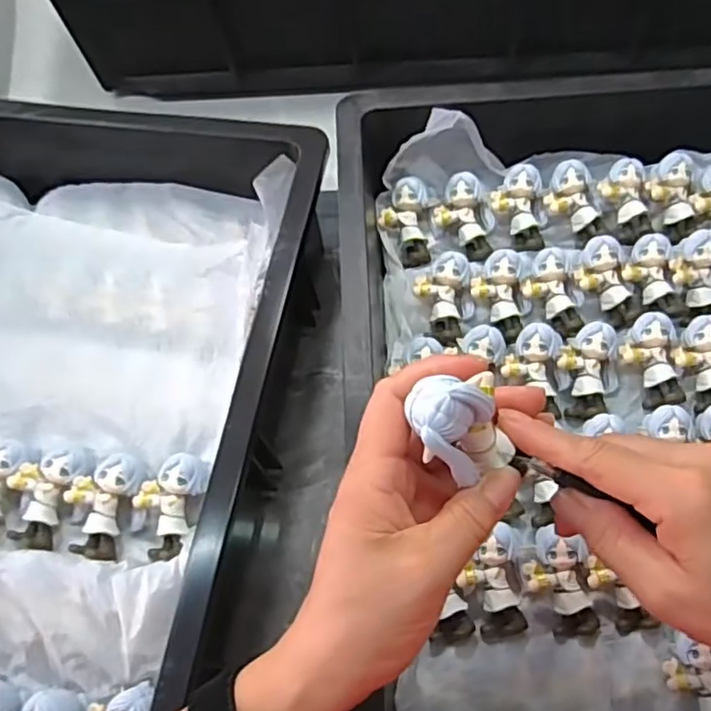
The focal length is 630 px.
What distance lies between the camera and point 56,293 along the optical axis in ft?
1.625

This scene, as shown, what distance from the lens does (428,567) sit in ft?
0.714

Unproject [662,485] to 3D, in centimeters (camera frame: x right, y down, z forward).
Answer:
(11.0, 4.7, 20.8)

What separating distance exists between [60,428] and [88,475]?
0.161ft

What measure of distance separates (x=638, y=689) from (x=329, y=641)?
208 mm

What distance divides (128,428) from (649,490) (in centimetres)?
32.9

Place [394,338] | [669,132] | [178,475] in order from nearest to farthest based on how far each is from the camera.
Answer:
[178,475], [394,338], [669,132]

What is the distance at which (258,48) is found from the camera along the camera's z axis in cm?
57.5

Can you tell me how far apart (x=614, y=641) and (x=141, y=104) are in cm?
58.8

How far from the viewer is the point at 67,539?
15.73 inches

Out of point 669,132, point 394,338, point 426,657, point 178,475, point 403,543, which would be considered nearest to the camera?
point 403,543

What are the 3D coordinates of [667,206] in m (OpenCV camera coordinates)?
(0.232, -0.108, 0.456)

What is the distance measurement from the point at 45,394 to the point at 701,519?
1.333ft

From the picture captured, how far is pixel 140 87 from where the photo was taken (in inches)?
24.69

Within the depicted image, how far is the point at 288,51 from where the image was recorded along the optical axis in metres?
0.576

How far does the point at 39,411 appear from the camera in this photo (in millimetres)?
442

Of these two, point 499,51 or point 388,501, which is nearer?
point 388,501

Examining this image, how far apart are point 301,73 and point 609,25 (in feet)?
0.849

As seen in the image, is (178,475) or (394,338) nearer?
(178,475)

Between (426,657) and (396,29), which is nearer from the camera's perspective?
(426,657)

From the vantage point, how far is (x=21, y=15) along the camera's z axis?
0.703 m

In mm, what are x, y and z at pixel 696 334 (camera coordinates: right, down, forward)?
(224, -13, 392)

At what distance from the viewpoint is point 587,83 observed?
456mm
